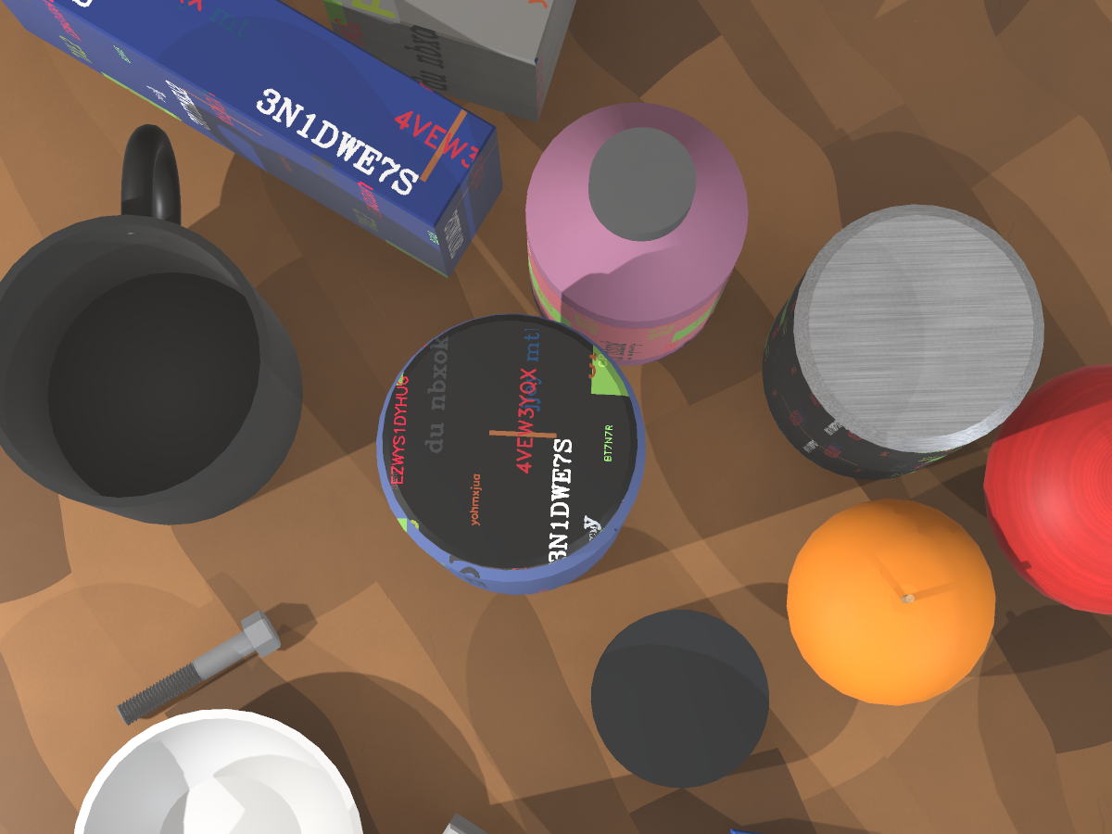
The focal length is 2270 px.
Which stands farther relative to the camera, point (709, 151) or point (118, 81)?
point (118, 81)

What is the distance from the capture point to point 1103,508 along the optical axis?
0.697 m

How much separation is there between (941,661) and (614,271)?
166 millimetres

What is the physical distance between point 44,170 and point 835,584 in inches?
12.03

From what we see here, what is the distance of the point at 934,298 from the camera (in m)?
0.666

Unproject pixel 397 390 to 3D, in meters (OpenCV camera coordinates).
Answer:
(-0.043, -0.007, 0.621)

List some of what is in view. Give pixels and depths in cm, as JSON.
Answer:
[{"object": "mug", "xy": [144, 360], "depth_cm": 77.1}, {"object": "bottle", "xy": [634, 229], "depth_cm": 63.1}]

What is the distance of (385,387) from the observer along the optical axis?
0.774m

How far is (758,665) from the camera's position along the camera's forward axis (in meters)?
0.742

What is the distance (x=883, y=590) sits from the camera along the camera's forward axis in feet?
2.316

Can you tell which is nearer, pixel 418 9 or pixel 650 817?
pixel 418 9

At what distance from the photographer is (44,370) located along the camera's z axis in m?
0.761

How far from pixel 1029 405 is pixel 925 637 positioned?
8.3 cm

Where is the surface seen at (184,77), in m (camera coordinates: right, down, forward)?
(-0.113, -0.103, 0.691)

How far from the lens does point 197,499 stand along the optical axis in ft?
2.320

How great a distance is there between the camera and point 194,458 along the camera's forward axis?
767 mm

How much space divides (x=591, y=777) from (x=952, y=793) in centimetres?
12.1

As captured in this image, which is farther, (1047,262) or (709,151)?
(1047,262)
